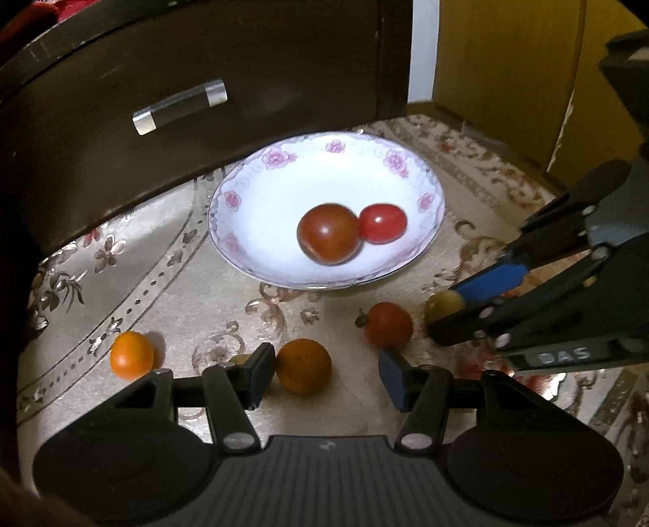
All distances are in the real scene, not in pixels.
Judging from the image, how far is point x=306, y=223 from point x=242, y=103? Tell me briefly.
17.3 centimetres
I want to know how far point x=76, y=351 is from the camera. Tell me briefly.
It's about 18.2 centimetres away.
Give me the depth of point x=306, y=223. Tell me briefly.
The depth is 18.9 centimetres.
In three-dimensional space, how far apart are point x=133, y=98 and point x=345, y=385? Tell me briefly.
About 29.6 centimetres.
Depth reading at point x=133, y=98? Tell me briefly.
That's 19.5 centimetres.
